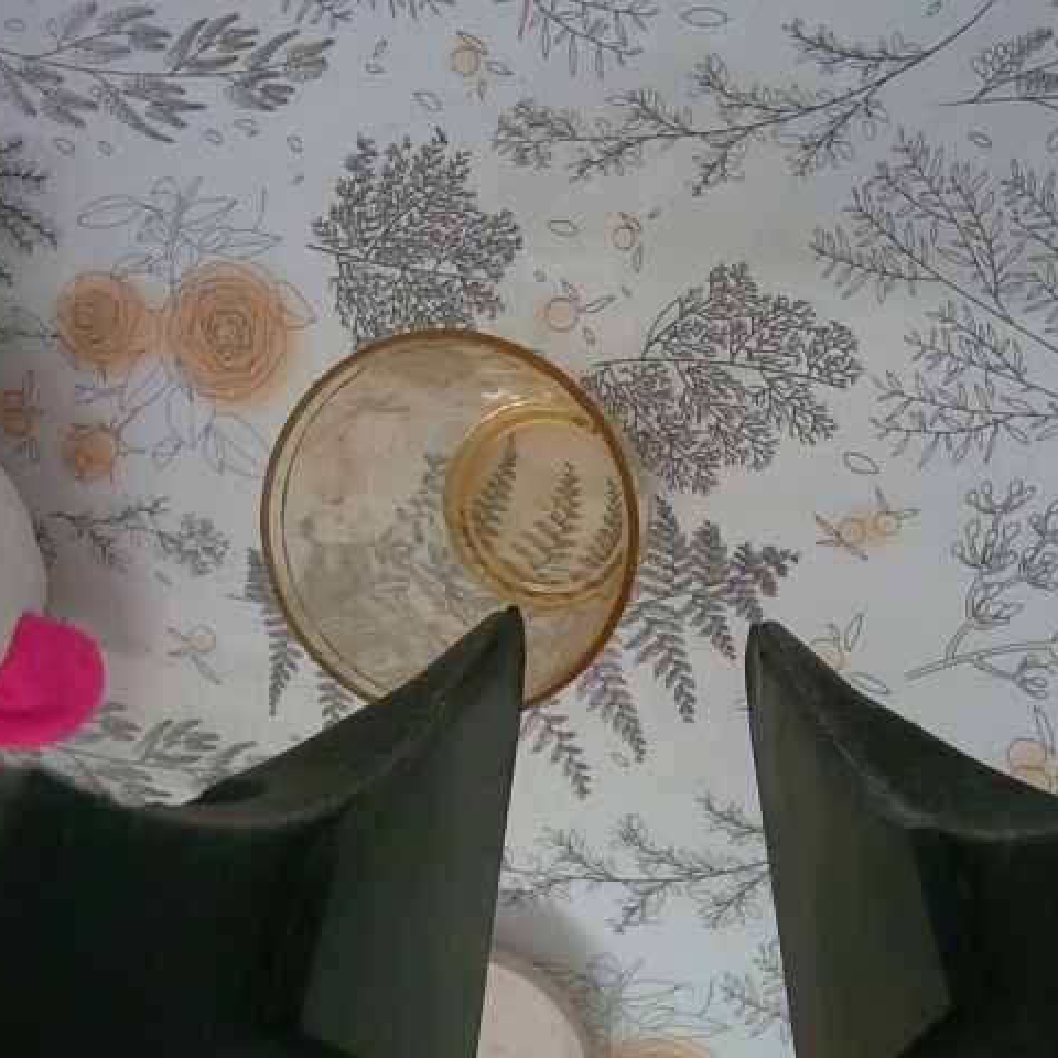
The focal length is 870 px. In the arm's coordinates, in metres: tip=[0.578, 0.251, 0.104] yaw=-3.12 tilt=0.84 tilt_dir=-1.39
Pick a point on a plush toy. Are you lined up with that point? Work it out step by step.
Plush toy: at (18, 677)
Where the gripper would land if it went straight down: (693, 584)
Offset right in the picture ≈ -0.176 m
Offset up in the picture ≈ -0.025 m
Picture right, in the arm's axes = (cos(yaw), sin(yaw)) = (cos(-3.12), sin(-3.12)) = (-1.000, -0.022)
Picture up, in the arm's axes = (-sin(yaw), cos(yaw)) = (0.022, -1.000)
Move = offset right * picture right + offset up * picture up = -0.176 * (-1.000, -0.022) + (-0.025) * (0.022, -1.000) = (0.175, 0.029) m
Target = tip + move = (0.578, 0.251) + (0.175, 0.029) = (0.753, 0.280) m
Distance to move = sqrt(0.175^2 + 0.029^2) = 0.177 m
Lined up (within 0.02 m)? 0.177 >= 0.02, so no
